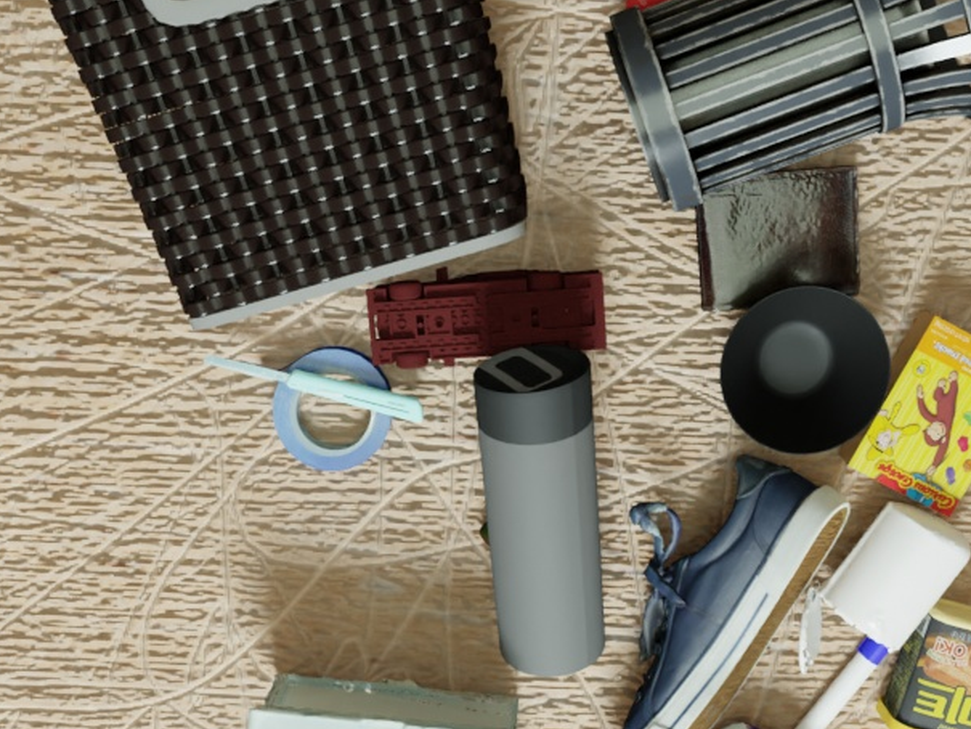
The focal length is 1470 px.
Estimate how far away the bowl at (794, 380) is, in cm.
109.2
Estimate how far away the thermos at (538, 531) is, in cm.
107.3
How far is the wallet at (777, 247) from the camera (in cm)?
108.1
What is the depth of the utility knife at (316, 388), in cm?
109.9
